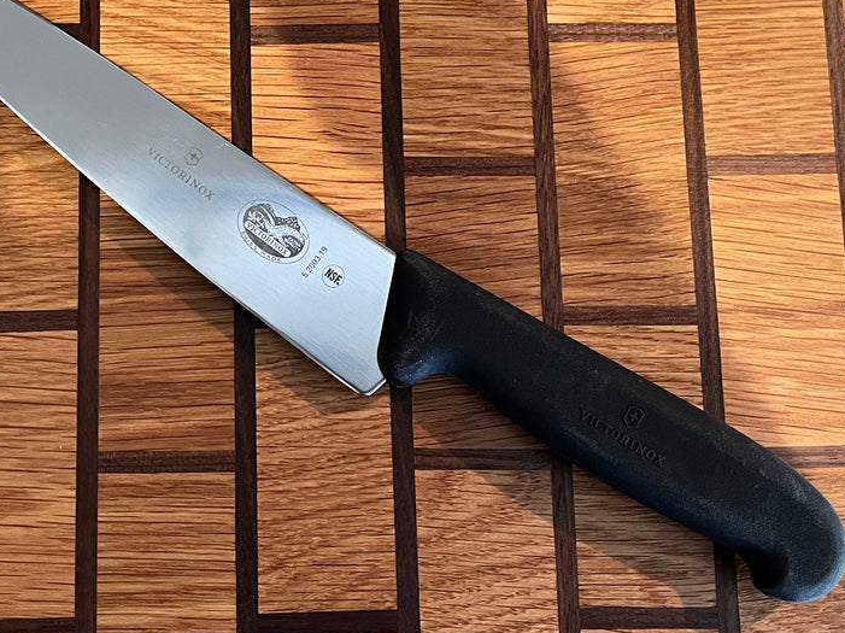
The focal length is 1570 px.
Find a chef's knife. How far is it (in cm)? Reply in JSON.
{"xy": [373, 291], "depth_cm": 43.3}
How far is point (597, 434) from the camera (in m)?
0.423
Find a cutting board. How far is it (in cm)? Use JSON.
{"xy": [98, 404], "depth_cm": 44.5}
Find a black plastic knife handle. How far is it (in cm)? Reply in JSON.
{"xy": [615, 427], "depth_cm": 42.3}
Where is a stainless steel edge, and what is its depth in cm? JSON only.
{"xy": [169, 170], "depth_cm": 44.2}
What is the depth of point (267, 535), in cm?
44.2
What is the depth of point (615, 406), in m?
0.423
